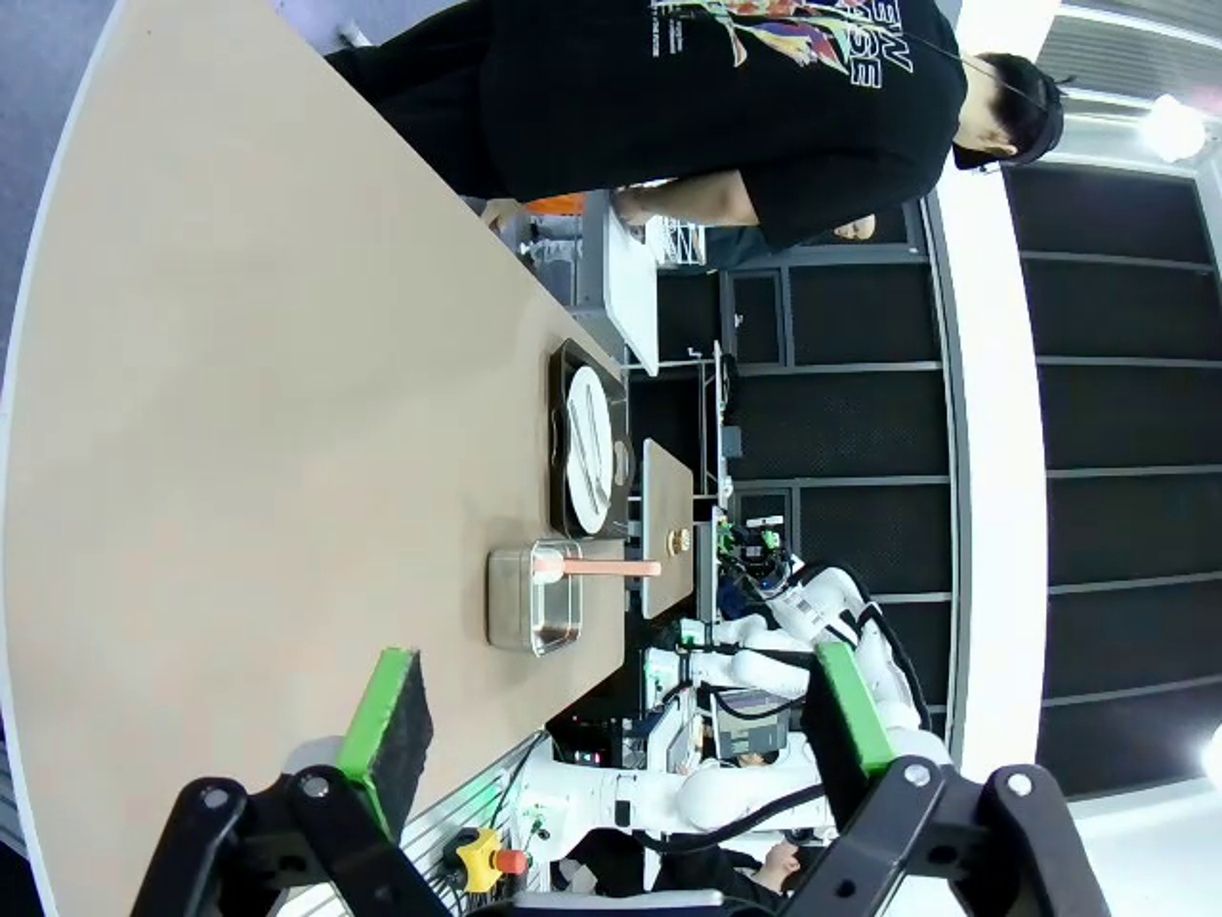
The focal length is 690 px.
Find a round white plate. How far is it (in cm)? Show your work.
Location: (596, 425)
Edges: (589, 367), (589, 532)
Size in pixels = 532 − 367 = 165 px
Actual size ≈ 25.6 cm
Distance = focal length × actual size / size in pixels = 690 × 25.6 / 165 = 107.1 cm
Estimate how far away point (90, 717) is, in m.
0.245
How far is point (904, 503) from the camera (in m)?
3.902
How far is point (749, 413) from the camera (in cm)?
418.2
